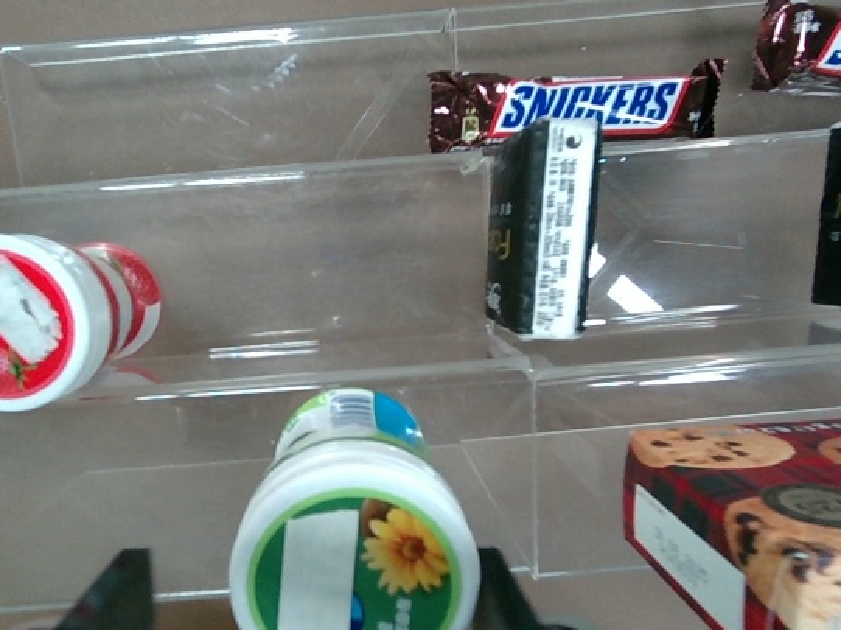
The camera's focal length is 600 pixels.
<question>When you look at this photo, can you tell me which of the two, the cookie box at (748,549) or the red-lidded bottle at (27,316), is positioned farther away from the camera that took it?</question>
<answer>The red-lidded bottle.</answer>
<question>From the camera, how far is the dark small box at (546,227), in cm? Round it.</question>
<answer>Roughly 20 cm.</answer>
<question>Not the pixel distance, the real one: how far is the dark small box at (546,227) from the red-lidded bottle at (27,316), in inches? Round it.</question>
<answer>Roughly 7 in.</answer>
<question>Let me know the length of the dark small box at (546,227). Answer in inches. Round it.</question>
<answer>Roughly 3 in.</answer>
